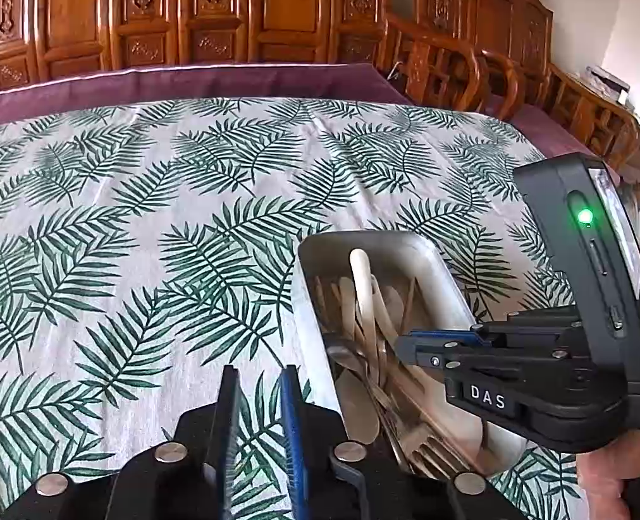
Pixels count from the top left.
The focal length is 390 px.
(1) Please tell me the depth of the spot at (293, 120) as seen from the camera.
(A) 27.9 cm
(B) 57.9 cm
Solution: (B) 57.9 cm
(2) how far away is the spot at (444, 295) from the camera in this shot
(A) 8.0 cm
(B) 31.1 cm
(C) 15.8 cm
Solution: (B) 31.1 cm
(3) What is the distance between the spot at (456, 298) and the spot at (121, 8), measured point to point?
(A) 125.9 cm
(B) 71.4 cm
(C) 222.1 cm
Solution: (A) 125.9 cm
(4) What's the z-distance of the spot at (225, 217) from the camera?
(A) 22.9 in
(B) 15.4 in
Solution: (B) 15.4 in
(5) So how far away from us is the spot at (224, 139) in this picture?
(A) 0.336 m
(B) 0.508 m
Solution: (B) 0.508 m
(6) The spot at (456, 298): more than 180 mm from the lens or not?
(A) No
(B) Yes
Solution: (B) Yes
